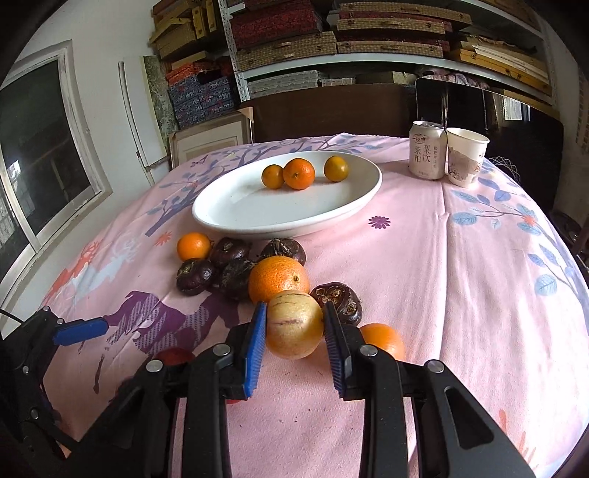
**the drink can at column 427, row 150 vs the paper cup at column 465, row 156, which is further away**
The drink can

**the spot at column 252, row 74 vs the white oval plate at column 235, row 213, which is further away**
The spot at column 252, row 74

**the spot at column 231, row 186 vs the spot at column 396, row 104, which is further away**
The spot at column 396, row 104

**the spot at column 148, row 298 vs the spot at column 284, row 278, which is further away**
The spot at column 148, row 298

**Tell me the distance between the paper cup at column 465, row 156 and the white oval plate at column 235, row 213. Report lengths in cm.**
34 centimetres

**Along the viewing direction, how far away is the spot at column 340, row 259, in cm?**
21 centimetres

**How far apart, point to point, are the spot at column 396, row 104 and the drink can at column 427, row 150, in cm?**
82 centimetres

